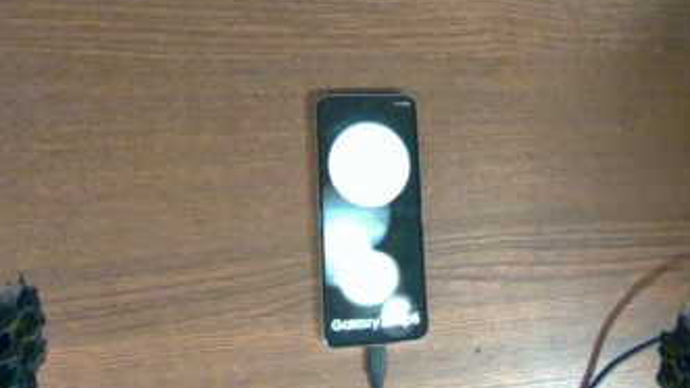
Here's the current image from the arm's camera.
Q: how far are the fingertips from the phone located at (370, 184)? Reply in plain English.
The distance separating the phone located at (370, 184) from the fingertips is 36.5 cm.
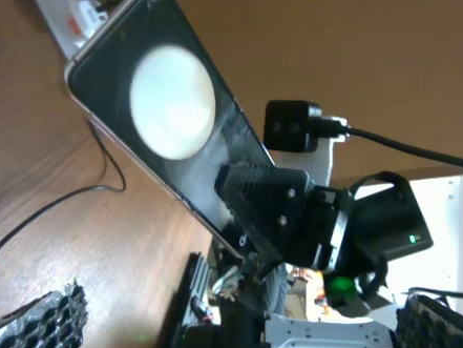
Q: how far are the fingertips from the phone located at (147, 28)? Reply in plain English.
The distance separating the phone located at (147, 28) from the fingertips is 12.6 cm.
